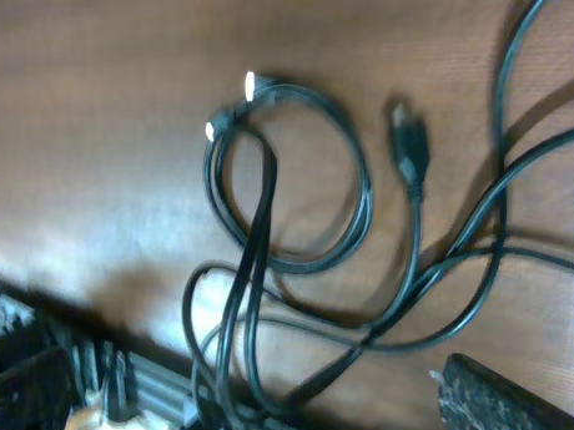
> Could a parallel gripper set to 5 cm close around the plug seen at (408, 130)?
yes
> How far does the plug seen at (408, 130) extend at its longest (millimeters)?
49 mm or so.
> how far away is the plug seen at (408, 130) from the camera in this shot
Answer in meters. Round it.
Looks like 0.23 m.
